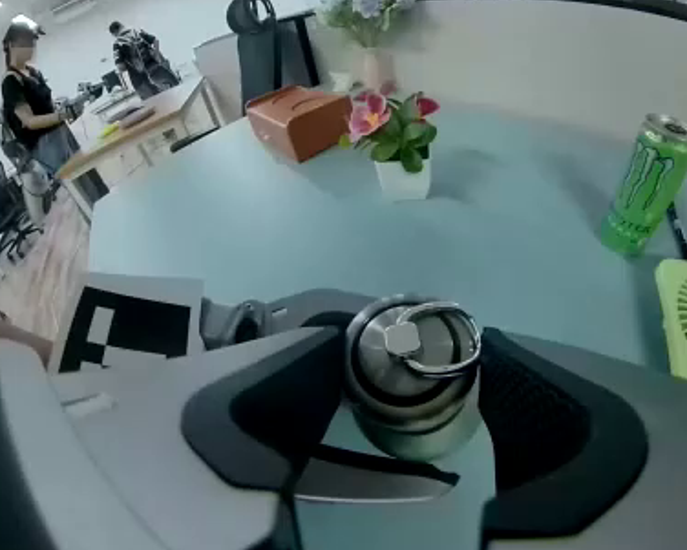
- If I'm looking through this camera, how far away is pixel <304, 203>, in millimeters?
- The camera is 398 millimeters from pixel <304, 203>.
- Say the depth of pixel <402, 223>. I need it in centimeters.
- That's 32.5 centimeters.
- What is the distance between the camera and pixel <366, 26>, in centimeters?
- About 47.0 centimeters.
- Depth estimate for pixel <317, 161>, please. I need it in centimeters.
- Its depth is about 46.8 centimeters.
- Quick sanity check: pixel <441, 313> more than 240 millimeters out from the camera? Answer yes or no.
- No
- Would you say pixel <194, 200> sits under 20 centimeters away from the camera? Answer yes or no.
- No
